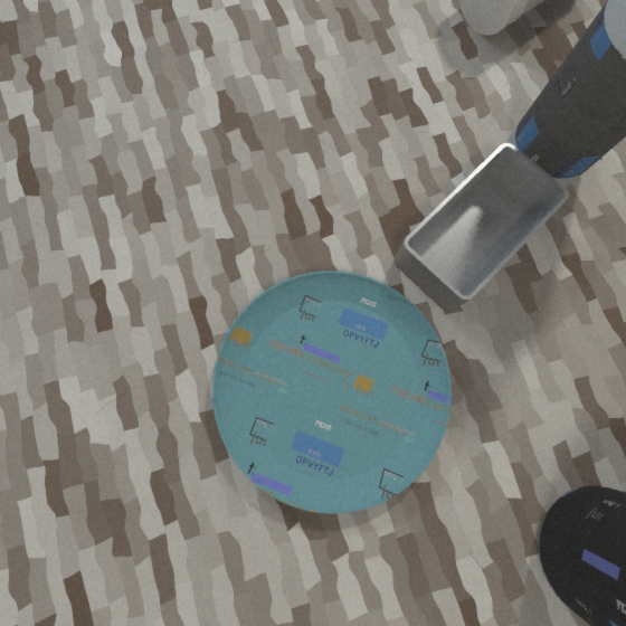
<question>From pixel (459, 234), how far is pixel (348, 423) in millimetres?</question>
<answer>150</answer>
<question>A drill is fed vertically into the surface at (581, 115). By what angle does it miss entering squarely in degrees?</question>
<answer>90</answer>
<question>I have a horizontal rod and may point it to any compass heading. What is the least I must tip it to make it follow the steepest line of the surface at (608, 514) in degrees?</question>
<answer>90</answer>
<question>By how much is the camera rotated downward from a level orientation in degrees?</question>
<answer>78</answer>
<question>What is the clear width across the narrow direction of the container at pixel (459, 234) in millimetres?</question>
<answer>49</answer>
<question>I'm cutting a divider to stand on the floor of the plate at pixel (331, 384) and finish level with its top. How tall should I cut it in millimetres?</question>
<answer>9</answer>
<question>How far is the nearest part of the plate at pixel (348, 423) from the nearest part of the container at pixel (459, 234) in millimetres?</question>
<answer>15</answer>
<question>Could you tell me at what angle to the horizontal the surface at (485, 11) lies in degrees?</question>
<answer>90</answer>
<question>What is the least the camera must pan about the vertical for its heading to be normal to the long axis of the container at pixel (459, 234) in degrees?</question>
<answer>45</answer>
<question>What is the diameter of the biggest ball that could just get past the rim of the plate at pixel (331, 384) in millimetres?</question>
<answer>145</answer>
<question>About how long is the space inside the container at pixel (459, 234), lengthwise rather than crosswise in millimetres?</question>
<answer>96</answer>
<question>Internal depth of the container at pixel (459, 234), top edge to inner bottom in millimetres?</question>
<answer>31</answer>
